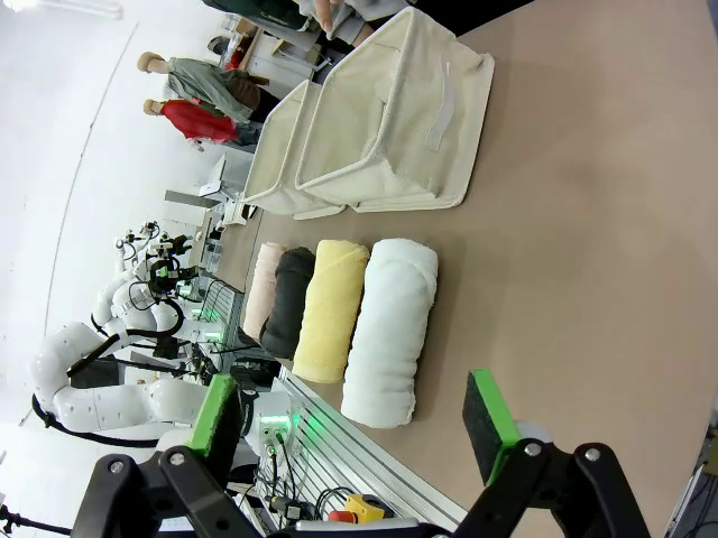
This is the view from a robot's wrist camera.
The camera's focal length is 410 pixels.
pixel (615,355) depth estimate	26.8 cm
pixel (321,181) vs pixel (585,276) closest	pixel (585,276)
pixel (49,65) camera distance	345.2 cm
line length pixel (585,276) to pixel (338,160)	46.5 cm
